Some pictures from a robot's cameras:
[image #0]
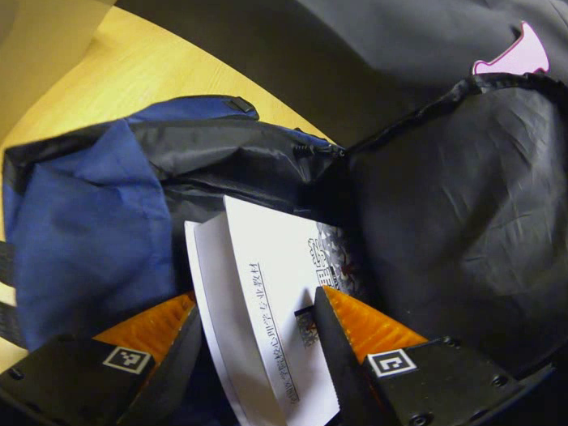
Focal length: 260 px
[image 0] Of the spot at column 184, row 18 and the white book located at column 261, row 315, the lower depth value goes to the white book located at column 261, row 315.
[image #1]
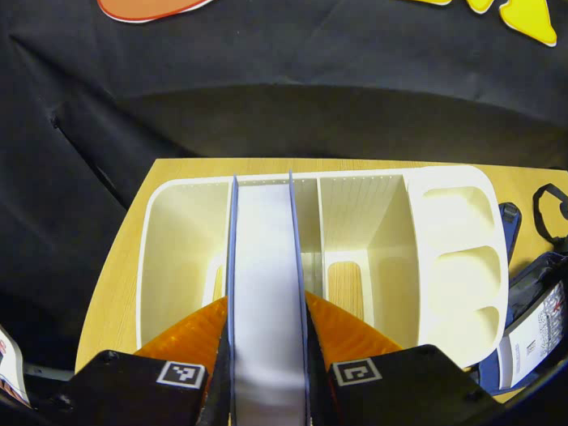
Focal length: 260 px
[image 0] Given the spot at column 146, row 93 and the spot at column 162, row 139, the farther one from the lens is the spot at column 146, row 93.
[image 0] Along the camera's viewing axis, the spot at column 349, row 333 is 99 millimeters out.
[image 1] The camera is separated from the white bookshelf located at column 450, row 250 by 194 millimeters.
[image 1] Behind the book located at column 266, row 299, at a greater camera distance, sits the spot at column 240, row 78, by 225 millimeters.
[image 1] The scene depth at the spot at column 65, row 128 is 415 millimeters.
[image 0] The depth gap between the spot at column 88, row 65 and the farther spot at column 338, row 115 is 309 millimeters.
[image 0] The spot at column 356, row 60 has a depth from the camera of 352 millimeters.
